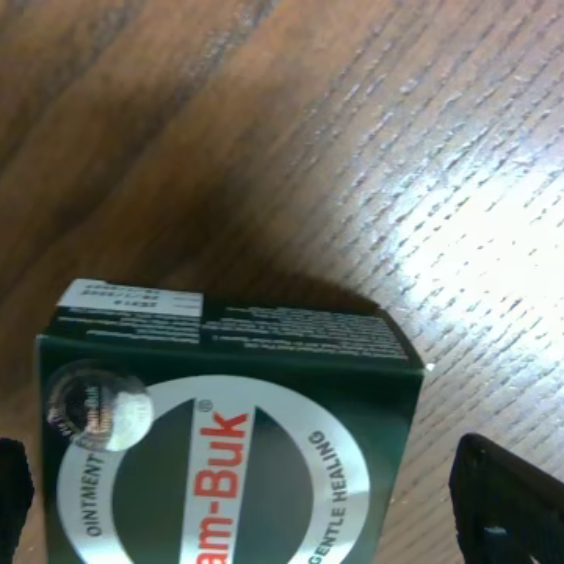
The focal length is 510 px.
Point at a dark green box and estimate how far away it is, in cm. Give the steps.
Location: (278, 394)
Opposite edges: (43, 420), (409, 427)
Apparent size = sqrt((409 - 43)^2 + (427 - 420)^2) = 366 px
True size ≈ 6.1 cm
Depth = focal length * true size / apparent size = 510 * 6.1 / 366 = 8.5 cm
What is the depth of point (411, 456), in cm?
11.9
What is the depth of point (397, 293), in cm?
10.3
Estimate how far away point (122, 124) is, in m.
0.090
